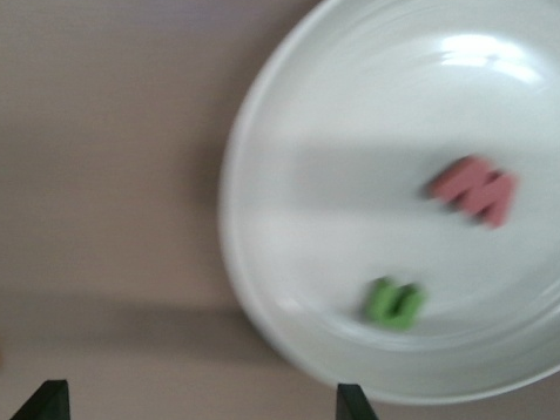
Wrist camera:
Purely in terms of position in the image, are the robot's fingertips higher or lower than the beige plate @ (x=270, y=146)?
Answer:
Lower
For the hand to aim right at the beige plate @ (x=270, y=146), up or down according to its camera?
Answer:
Up
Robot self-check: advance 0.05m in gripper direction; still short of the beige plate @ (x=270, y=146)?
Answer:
Nope
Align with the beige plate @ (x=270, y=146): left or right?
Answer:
Right
